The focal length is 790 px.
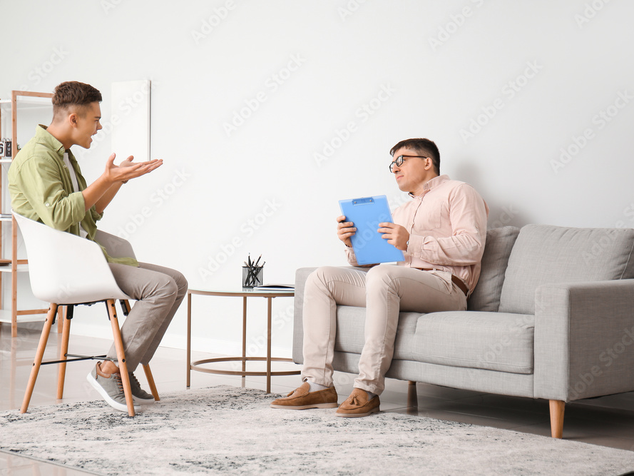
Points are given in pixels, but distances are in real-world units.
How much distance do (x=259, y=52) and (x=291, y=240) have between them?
1.16m

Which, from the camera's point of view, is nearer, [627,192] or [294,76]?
[627,192]

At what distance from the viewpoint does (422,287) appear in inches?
123

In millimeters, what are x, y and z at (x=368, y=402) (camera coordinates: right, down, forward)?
(196, 626, 3029)

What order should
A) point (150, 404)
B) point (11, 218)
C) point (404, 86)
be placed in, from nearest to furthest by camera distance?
point (150, 404), point (404, 86), point (11, 218)

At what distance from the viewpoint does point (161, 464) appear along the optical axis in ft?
7.46

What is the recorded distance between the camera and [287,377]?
163 inches

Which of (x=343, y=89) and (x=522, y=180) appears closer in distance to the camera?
(x=522, y=180)

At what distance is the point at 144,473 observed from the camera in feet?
7.13

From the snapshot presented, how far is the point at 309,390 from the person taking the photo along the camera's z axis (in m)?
3.16

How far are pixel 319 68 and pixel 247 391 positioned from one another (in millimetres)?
1896

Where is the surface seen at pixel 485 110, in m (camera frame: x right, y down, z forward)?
(0.79, -0.60, 3.75)

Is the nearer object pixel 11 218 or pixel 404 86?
pixel 404 86

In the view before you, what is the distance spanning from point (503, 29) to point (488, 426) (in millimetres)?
1841

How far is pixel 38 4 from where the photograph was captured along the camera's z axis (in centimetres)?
612

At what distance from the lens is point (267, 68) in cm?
470

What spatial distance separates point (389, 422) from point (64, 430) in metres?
1.15

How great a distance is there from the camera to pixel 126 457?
2343 mm

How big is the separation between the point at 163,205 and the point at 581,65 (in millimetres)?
2873

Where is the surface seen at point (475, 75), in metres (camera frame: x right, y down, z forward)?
(0.75, -0.78, 3.79)

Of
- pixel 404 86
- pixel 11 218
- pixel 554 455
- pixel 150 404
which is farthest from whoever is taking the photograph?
pixel 11 218

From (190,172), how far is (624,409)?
298 centimetres

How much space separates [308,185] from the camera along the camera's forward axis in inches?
177
